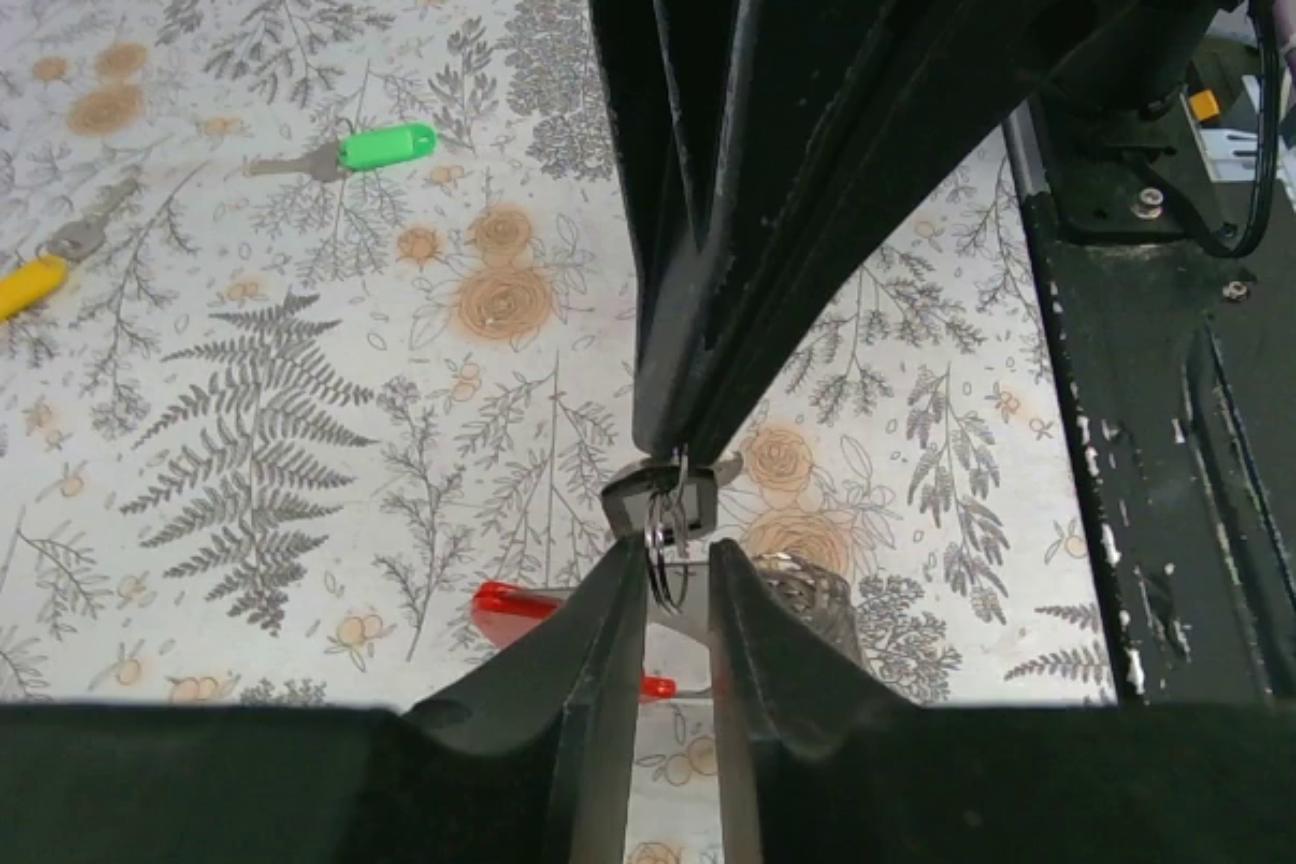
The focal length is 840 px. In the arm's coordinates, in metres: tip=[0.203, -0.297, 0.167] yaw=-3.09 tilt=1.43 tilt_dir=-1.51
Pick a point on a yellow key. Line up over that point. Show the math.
Yellow key: at (35, 276)
Going straight down, the gripper lands at: (671, 551)
Gap right in the picture ≈ -0.300 m
Gap up in the picture ≈ 0.201 m
Picture right, in the arm's axes = (cos(yaw), sin(yaw)) = (cos(-3.09), sin(-3.09)) = (-0.999, -0.052)
Picture up, in the arm's axes = (-sin(yaw), cos(yaw)) = (0.052, -0.999)
Move = gap right × picture right + gap up × picture up = -0.300 × (-0.999, -0.052) + 0.201 × (0.052, -0.999) = (0.310, -0.185) m
Target = tip + move = (0.203, -0.297) + (0.310, -0.185) = (0.513, -0.482) m
Length of the move = √(0.310² + (-0.185)²) = 0.361 m
Lined up to begin with (within 0.02 m)? 0.361 ≥ 0.02, so no
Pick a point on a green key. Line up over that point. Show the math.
Green key: at (398, 145)
Going straight down, the gripper lands at: (671, 551)
Gap right in the picture ≈ -0.147 m
Gap up in the picture ≈ 0.281 m
Picture right, in the arm's axes = (cos(yaw), sin(yaw)) = (cos(-3.09), sin(-3.09)) = (-0.999, -0.052)
Picture up, in the arm's axes = (-sin(yaw), cos(yaw)) = (0.052, -0.999)
Move = gap right × picture right + gap up × picture up = -0.147 × (-0.999, -0.052) + 0.281 × (0.052, -0.999) = (0.161, -0.273) m
Target = tip + move = (0.203, -0.297) + (0.161, -0.273) = (0.364, -0.570) m
Length of the move = √(0.161² + (-0.273)²) = 0.317 m
Lined up to begin with (within 0.02 m)? 0.317 ≥ 0.02, so no
